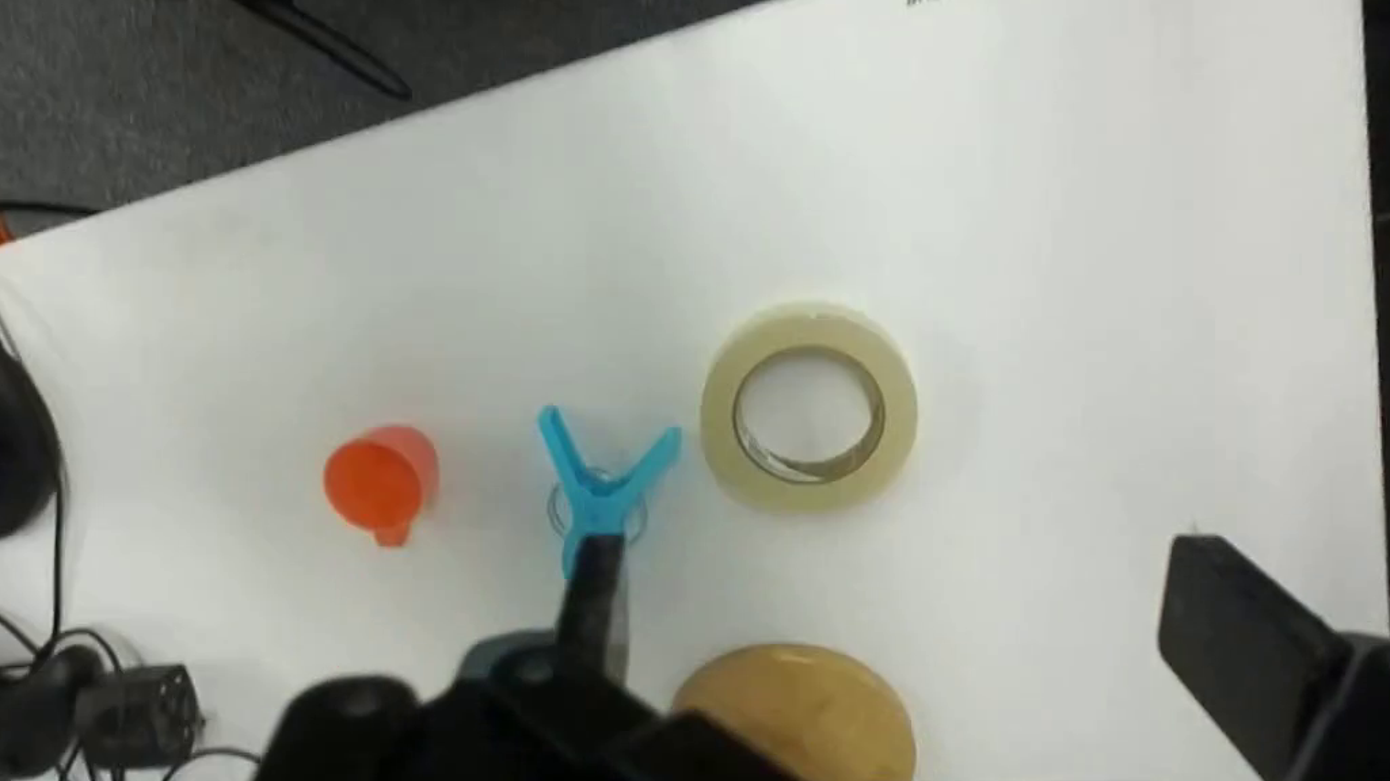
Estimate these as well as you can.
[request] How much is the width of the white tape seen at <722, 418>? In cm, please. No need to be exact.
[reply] 12
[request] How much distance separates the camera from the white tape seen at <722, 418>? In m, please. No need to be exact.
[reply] 0.54
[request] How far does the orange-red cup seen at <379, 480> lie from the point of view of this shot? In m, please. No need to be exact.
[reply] 0.56
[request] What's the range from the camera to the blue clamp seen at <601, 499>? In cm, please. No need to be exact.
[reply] 57
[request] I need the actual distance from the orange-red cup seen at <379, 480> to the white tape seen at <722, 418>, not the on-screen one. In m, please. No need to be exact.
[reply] 0.19
